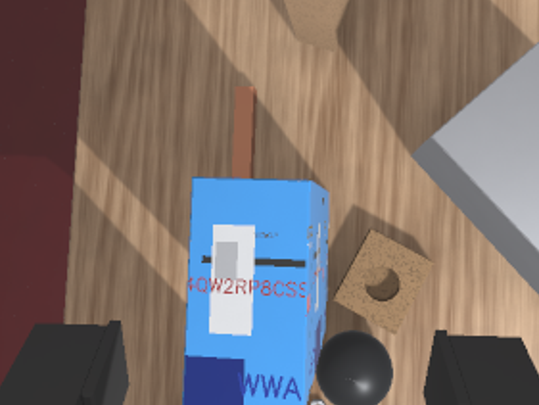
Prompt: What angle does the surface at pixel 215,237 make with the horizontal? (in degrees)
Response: 0

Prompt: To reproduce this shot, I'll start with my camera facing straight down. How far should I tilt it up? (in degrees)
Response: 8

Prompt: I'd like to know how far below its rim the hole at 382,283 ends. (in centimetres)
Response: 1.4

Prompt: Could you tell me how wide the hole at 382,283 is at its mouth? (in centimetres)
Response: 2.6

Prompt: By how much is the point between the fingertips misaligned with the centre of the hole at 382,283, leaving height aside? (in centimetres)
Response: 4.5

